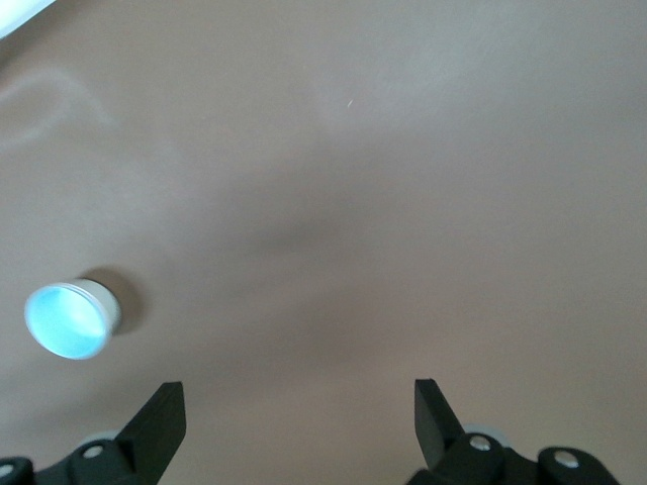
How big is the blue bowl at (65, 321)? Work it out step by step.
True size ≈ 12.5 cm
Edge pixels: (37, 290), (108, 341)
Size in the image = sqrt((108 - 37)^2 + (341 - 290)^2) = 87 px
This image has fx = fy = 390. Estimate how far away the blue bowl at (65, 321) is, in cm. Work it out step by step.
Distance = focal length * true size / size in the image = 390 * 12.5 / 87 = 56.0 cm
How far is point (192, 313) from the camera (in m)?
0.639
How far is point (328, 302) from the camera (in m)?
0.600
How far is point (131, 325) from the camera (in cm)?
66.2
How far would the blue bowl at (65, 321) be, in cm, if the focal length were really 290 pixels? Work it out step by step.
Distance = focal length * true size / size in the image = 290 * 12.5 / 87 = 41.7 cm
